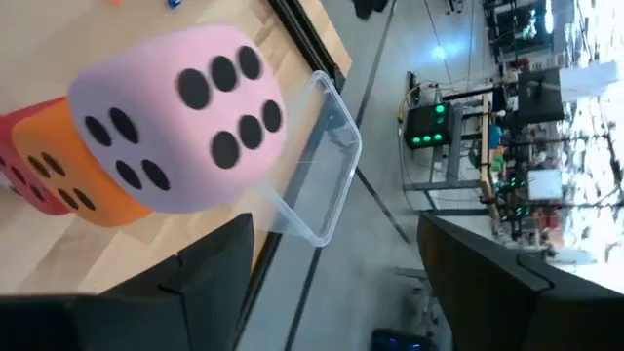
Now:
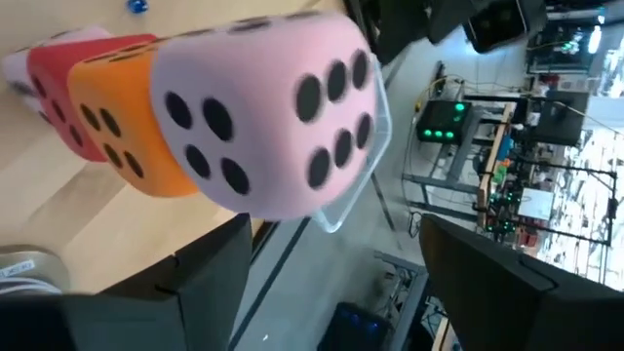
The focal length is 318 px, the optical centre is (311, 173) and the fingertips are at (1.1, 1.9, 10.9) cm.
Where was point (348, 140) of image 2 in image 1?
[257, 125]
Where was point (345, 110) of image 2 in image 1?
[243, 98]
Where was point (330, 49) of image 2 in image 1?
[209, 48]
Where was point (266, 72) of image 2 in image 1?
[148, 73]
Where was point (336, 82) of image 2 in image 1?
[224, 74]
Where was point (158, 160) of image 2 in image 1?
[103, 189]
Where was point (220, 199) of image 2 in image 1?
[156, 204]
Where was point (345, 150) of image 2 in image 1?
[256, 135]
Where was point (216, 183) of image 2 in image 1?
[147, 189]
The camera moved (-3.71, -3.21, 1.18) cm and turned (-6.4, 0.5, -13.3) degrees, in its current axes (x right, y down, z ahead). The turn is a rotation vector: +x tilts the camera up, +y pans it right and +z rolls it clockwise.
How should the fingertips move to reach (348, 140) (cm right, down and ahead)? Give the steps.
Match in image 1: (257, 125)
Lens distortion: small
Corrected for the turn = (257, 125) rotated by (6.4, -0.5, 13.3) degrees = (270, 76)
Disparity in x = 270 − 348 = -78 px
Pixels from centre = 270 − 311 = -41 px
Depth = (focal length × move right − pixels from centre × move ahead) ÷ disparity = (318 × (-3.71) − (-41) × 1.18) ÷ (-78) = (-1179.78 − (-48.38)) ÷ (-78) = -1131.4 ÷ (-78) = 14.5 cm
Right of the camera = (x − centre x) × depth ÷ focal length = (348 − 311) × 14.5 ÷ 318 = 1.7 cm
Down from the camera = (y − centre y) × depth ÷ focal length = (140 − 173) × 14.5 ÷ 318 = -1.5 cm
From the fingertips = (right, down, depth) − fingertips = (1.7, -1.5, 14.5) − (1.1, 1.9, 10.9) = (0.6, -3.4, 3.6) cm
Is that point where the fingertips would close? no
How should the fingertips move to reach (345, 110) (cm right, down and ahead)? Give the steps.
Match in image 1: (243, 98)
Lens distortion: small
Corrected for the turn = (243, 98) rotated by (6.4, -0.5, 13.3) degrees = (262, 45)
Disparity in x = 262 − 345 = -83 px
Pixels from centre = 262 − 311 = -49 px
Depth = (focal length × move right − pixels from centre × move ahead) ÷ disparity = (318 × (-3.71) − (-49) × 1.18) ÷ (-83) = (-1179.78 − (-57.82)) ÷ (-83) = -1121.96 ÷ (-83) = 13.5 cm
Right of the camera = (x − centre x) × depth ÷ focal length = (345 − 311) × 13.5 ÷ 318 = 1.4 cm
Down from the camera = (y − centre y) × depth ÷ focal length = (110 − 173) × 13.5 ÷ 318 = -2.7 cm
From the fingertips = (right, down, depth) − fingertips = (1.4, -2.7, 13.5) − (1.1, 1.9, 10.9) = (0.3, -4.6, 2.6) cm
Is that point where the fingertips would close? no
